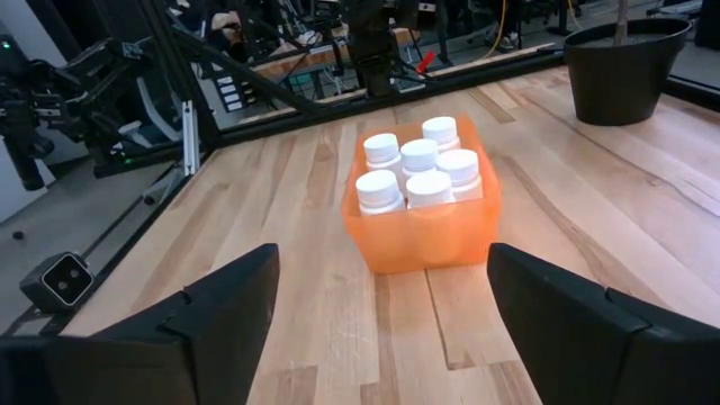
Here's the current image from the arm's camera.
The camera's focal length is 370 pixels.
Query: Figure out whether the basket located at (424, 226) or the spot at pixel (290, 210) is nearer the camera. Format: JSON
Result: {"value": "basket located at (424, 226)"}
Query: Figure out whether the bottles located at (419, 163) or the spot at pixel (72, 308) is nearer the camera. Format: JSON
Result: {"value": "bottles located at (419, 163)"}
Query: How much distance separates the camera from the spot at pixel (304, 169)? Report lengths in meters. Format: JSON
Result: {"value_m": 0.559}
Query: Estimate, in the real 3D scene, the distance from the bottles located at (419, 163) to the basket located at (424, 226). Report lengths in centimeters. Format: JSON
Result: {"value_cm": 6.1}
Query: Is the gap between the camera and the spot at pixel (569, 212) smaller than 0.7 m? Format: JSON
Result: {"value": true}
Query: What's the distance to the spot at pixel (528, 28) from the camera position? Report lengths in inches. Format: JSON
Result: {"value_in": 146.0}
